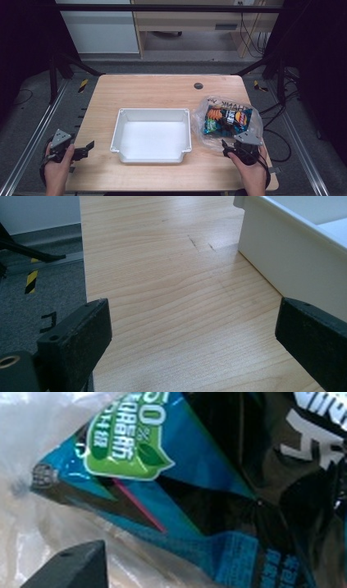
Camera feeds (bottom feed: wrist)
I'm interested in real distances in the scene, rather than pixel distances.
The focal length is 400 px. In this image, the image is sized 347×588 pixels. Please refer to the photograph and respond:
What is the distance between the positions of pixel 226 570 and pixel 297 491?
0.203 ft

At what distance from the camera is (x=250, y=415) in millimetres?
149

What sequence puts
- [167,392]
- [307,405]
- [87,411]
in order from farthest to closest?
1. [87,411]
2. [167,392]
3. [307,405]

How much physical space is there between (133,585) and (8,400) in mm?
92

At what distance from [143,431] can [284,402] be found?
56 mm

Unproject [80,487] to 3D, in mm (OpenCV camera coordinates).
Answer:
(-38, -1, 174)

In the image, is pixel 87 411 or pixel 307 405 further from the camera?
pixel 87 411

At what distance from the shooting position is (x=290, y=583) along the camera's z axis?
0.168m

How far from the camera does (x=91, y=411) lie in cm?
18.7

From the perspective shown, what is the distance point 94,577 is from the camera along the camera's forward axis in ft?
0.296

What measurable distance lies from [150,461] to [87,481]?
0.029m

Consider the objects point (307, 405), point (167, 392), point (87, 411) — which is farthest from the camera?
point (87, 411)

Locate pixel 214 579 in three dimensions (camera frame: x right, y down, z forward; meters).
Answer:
(0.020, 0.043, 0.190)

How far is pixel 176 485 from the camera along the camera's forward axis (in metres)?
0.165

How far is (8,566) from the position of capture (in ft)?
0.601

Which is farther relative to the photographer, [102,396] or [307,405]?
[102,396]

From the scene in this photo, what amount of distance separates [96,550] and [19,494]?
107 millimetres

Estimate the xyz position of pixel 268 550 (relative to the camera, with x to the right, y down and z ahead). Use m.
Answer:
(0.041, 0.026, 0.169)

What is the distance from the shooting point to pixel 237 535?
176mm

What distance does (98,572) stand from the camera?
0.305 ft

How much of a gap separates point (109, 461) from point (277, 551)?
0.079 meters

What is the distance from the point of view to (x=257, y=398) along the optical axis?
0.476 ft

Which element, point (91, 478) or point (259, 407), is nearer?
point (259, 407)
